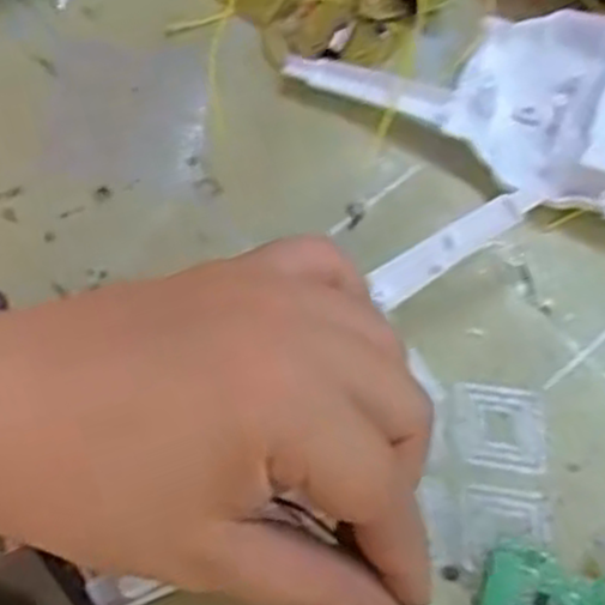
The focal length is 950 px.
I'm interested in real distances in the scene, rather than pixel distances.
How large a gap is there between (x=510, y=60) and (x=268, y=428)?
17.9 cm

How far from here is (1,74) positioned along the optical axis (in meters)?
0.343

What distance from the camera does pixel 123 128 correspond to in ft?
1.078

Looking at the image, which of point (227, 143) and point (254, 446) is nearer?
point (254, 446)

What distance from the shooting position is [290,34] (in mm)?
341

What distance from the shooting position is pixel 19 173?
0.323m

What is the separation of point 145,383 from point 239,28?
7.23 inches

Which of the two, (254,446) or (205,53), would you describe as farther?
(205,53)

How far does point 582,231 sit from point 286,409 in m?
0.151

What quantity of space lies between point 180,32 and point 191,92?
0.026 metres

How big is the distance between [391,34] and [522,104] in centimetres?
5.3

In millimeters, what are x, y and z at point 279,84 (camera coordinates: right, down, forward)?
(-8, -76, 329)

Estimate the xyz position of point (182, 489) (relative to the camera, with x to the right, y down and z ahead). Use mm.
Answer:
(-24, 38, 197)

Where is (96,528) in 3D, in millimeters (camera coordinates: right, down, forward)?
(-44, 49, 206)

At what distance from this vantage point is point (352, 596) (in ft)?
0.731

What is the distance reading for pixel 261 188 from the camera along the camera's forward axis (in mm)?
316

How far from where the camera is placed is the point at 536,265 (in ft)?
0.978

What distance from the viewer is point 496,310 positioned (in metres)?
0.293

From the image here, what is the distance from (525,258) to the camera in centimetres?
29.9

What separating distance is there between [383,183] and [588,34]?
84 millimetres
